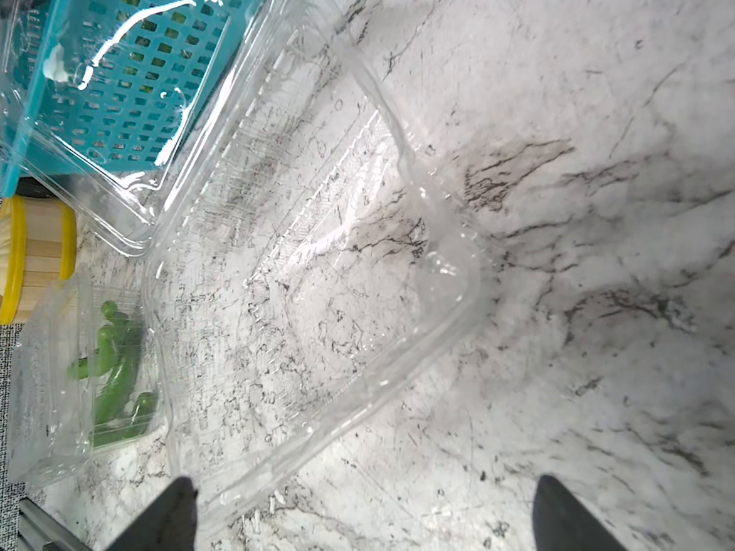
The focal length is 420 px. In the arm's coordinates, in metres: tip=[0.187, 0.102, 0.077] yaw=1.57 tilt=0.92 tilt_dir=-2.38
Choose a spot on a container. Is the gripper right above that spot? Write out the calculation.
Container: pixel (84, 368)
Spot straight below the gripper: (501, 446)
Error right in the picture ≈ -0.322 m
Error up in the picture ≈ 0.009 m
Picture right, in the arm's axes = (cos(yaw), sin(yaw)) = (cos(1.57), sin(1.57)) = (0.001, 1.000)
Picture up, in the arm's axes = (-sin(yaw), cos(yaw)) = (-1.000, 0.001)
Move = error right * picture right + error up * picture up = -0.322 * (0.001, 1.000) + 0.009 * (-1.000, 0.001) = (-0.009, -0.322) m
Target = tip + move = (0.187, 0.102) + (-0.009, -0.322) = (0.178, -0.220) m
Length of the move = sqrt((-0.009)^2 + (-0.322)^2) = 0.322 m
Lined up (within 0.02 m)? 0.322 >= 0.02, so no
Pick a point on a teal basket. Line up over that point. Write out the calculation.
Teal basket: pixel (123, 52)
Spot straight below the gripper: (501, 446)
Error right in the picture ≈ -0.192 m
Error up in the picture ≈ 0.188 m
Picture right, in the arm's axes = (cos(yaw), sin(yaw)) = (cos(1.57), sin(1.57)) = (0.001, 1.000)
Picture up, in the arm's axes = (-sin(yaw), cos(yaw)) = (-1.000, 0.001)
Move = error right * picture right + error up * picture up = -0.192 * (0.001, 1.000) + 0.188 * (-1.000, 0.001) = (-0.188, -0.192) m
Target = tip + move = (0.187, 0.102) + (-0.188, -0.192) = (-0.001, -0.090) m
Length of the move = sqrt((-0.188)^2 + (-0.192)^2) = 0.269 m
Already lined up (within 0.02 m)? 0.269 >= 0.02, so no
